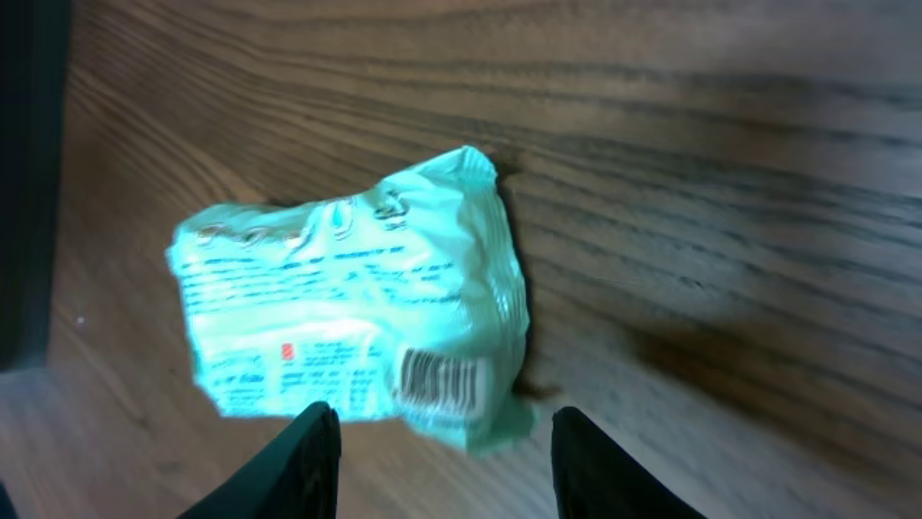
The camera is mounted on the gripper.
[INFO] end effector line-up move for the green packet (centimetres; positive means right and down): [-2.8, -0.9]
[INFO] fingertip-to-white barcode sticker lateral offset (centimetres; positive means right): -0.4
